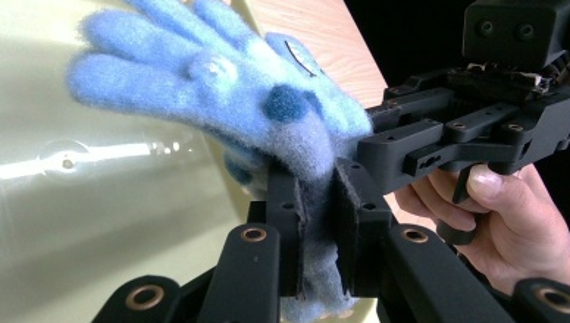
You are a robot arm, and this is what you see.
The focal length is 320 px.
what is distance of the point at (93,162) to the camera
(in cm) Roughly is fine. I'd say 18 cm.
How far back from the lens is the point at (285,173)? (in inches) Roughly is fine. Roughly 4 in.
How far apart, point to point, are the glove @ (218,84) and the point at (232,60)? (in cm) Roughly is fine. 1 cm
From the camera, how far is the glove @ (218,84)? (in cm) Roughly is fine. Its depth is about 8 cm.
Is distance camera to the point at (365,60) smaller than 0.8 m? Yes.
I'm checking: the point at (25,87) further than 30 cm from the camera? No.
